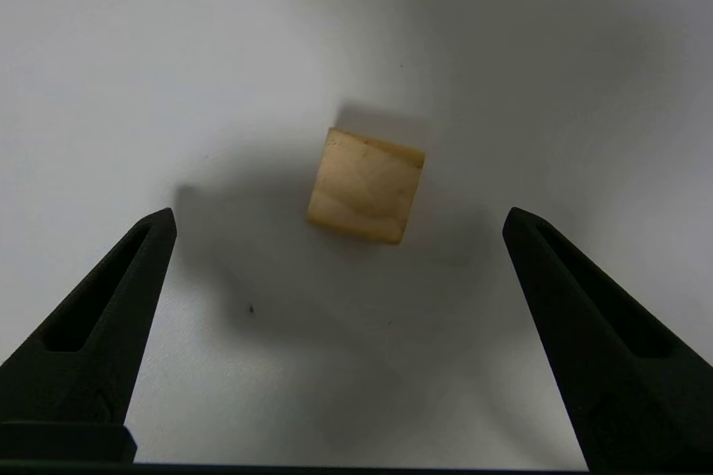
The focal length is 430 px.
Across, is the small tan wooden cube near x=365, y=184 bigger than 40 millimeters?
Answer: no
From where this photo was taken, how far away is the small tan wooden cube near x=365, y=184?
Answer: 4.3 inches
